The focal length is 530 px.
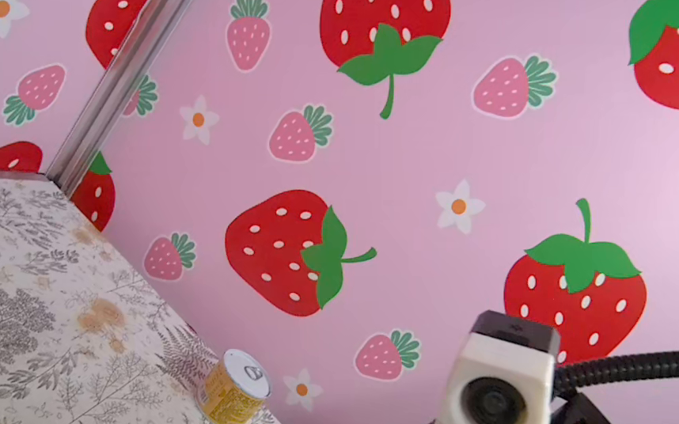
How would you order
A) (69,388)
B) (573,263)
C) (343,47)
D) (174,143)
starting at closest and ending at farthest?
(69,388), (573,263), (343,47), (174,143)

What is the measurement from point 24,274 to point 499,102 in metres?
0.599

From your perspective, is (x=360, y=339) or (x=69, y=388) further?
(x=360, y=339)

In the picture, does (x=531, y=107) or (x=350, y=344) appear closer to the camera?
(x=531, y=107)

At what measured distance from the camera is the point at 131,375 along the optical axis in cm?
58.3

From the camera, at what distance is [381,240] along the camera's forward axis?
74.6cm

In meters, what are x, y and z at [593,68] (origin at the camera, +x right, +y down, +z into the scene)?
(0.305, -0.154, 0.679)

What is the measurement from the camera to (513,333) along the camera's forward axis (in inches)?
7.33

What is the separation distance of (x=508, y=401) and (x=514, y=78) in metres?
0.588

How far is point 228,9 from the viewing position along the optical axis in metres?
0.795

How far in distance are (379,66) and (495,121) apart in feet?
0.547

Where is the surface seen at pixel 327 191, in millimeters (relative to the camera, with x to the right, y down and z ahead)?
(-18, -21, 764)

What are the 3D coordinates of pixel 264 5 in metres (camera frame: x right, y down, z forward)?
(-0.103, -0.253, 0.781)

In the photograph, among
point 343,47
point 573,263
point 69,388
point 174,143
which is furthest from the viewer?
point 174,143

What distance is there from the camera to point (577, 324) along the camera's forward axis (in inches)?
26.95

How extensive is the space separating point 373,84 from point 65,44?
0.397m

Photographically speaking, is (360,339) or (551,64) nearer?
(551,64)

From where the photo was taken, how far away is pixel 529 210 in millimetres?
699

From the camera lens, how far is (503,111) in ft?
2.315

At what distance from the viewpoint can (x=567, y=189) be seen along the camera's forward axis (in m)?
0.688

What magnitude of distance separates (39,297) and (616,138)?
0.695 m

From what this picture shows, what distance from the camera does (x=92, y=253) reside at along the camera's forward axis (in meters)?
0.721

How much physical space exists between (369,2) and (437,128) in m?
0.175
